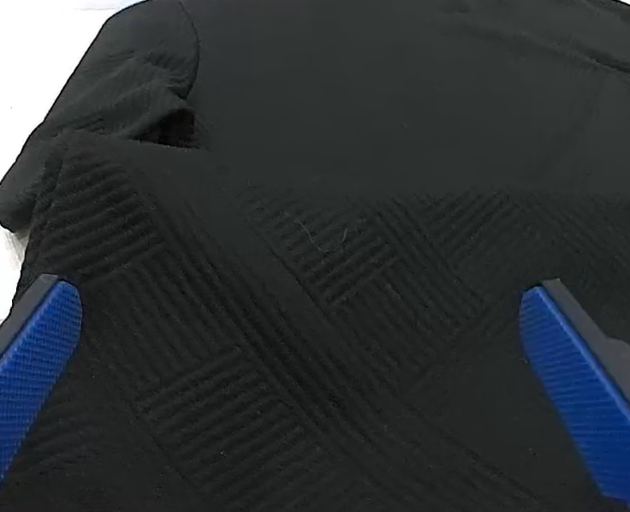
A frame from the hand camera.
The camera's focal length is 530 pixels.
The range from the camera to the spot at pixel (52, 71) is 1.415m.
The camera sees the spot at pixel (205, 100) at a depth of 0.399m.
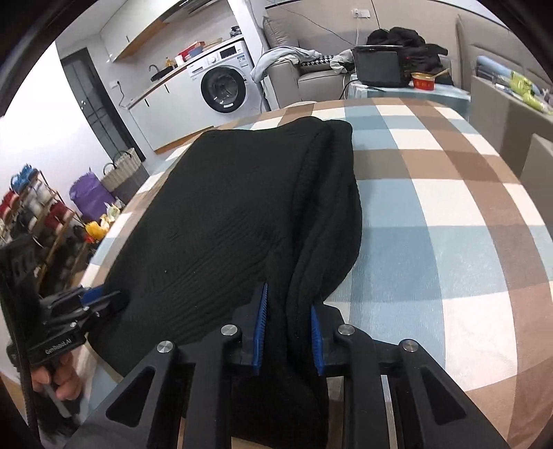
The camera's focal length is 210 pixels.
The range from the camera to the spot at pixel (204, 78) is 1.626m.
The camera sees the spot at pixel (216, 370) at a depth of 0.056m.
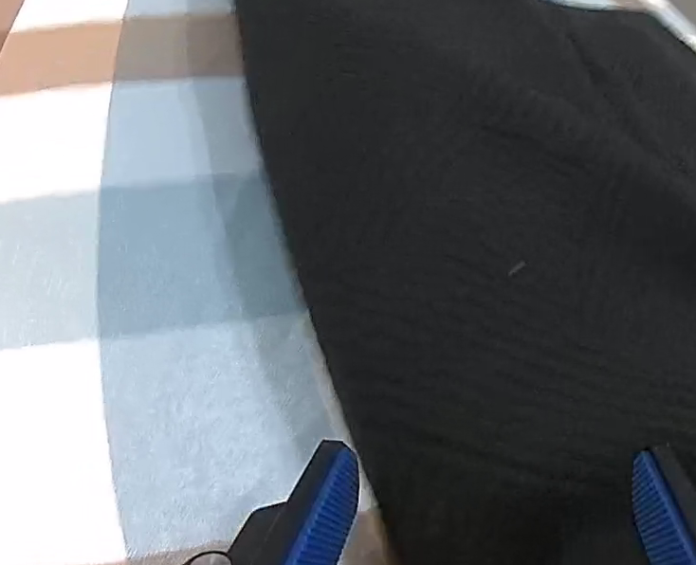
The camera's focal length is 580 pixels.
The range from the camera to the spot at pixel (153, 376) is 0.180m.
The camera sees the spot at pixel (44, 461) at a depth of 0.155m.
